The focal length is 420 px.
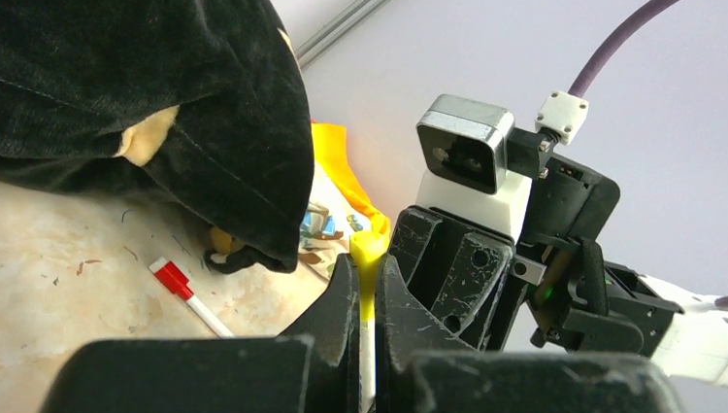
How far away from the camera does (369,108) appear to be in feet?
2.68

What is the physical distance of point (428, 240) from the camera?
0.677ft

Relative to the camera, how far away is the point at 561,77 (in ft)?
2.29

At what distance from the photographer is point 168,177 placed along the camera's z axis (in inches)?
11.56

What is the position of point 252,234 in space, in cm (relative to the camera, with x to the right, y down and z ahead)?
(-8.9, 2.3, 33.8)

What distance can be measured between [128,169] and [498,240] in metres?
0.26

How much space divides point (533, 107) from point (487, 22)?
17.7 centimetres

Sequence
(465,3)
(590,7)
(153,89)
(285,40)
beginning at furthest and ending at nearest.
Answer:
1. (465,3)
2. (590,7)
3. (285,40)
4. (153,89)

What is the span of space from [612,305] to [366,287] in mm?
227

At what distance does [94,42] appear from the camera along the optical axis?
213mm

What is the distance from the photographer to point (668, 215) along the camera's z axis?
61.9 cm

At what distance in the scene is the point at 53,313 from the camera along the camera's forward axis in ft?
0.83

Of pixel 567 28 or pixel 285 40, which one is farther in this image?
pixel 567 28

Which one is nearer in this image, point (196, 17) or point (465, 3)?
point (196, 17)

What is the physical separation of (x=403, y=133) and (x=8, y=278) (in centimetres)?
63.9

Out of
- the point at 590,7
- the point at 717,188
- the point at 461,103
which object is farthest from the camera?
the point at 590,7

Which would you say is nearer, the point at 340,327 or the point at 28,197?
the point at 340,327

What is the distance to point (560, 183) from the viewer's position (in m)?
0.25

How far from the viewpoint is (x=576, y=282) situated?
266 mm

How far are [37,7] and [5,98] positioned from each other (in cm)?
4.6

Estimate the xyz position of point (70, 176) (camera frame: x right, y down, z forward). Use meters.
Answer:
(-0.204, -0.021, 0.291)

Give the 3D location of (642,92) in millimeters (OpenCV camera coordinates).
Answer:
(434, -177, 644)

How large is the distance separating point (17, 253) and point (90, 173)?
68 mm
